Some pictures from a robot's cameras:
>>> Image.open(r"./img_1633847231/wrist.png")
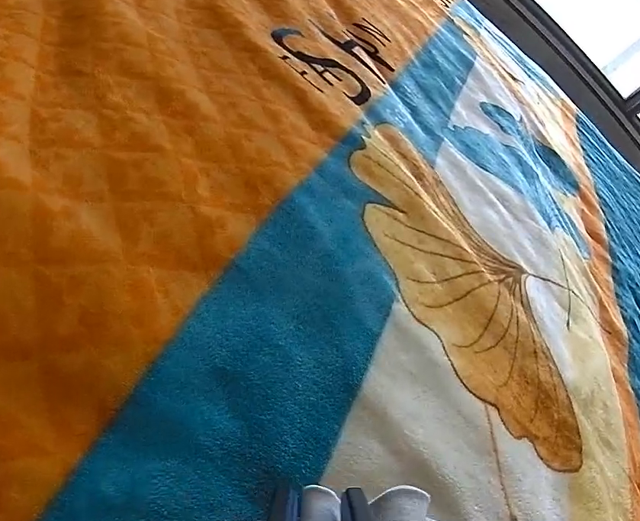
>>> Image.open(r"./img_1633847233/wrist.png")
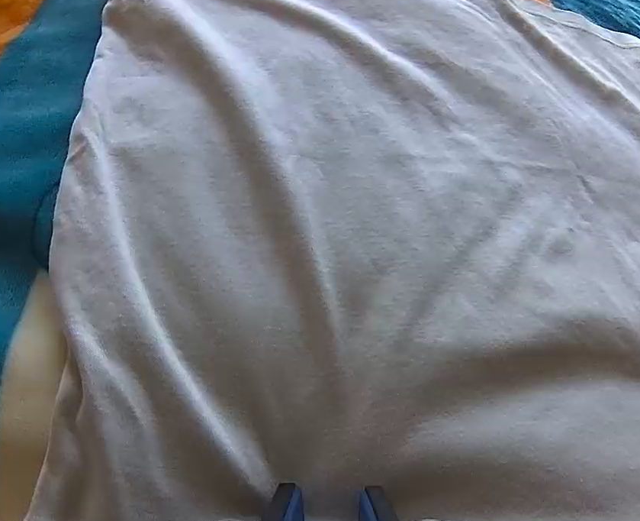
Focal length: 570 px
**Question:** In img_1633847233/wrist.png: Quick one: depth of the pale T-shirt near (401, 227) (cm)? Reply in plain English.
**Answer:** From where the picture was taken, the pale T-shirt near (401, 227) is about 19.2 cm away.

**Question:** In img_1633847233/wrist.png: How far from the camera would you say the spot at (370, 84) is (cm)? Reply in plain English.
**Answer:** Relative to the camera, the spot at (370, 84) sits at a depth of 23.4 cm.

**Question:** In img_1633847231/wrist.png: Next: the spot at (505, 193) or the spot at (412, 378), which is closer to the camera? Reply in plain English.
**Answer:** Of the spot at (505, 193) and the spot at (412, 378), the camera is closer to the spot at (412, 378).

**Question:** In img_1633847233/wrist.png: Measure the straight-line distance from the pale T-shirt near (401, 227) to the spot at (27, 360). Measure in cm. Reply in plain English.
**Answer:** The distance of the pale T-shirt near (401, 227) from the spot at (27, 360) is about 12.6 cm.

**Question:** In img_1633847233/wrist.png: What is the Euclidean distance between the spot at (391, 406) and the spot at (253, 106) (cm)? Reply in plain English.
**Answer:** distance from the spot at (391, 406) to the spot at (253, 106) is roughly 12.4 cm

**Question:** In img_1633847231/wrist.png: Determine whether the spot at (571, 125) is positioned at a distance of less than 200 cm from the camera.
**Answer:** yes

